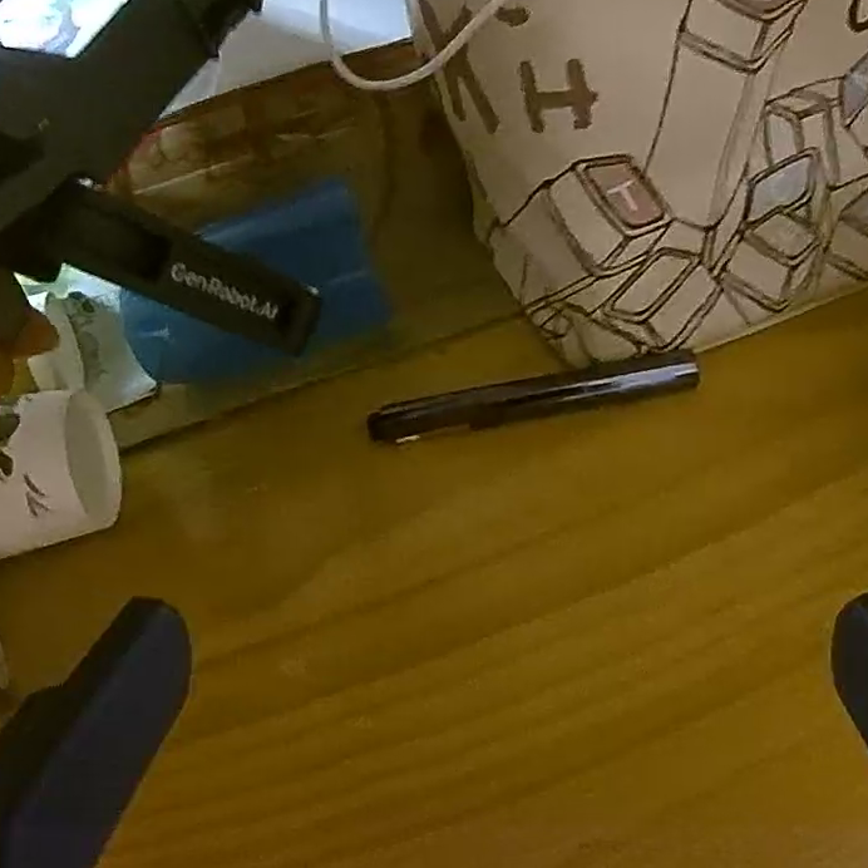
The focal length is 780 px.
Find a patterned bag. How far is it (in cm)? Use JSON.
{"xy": [715, 123], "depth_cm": 22.5}
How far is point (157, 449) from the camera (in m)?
0.292
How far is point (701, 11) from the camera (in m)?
0.201
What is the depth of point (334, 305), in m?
0.293
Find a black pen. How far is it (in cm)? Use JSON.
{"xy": [666, 371], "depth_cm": 26.1}
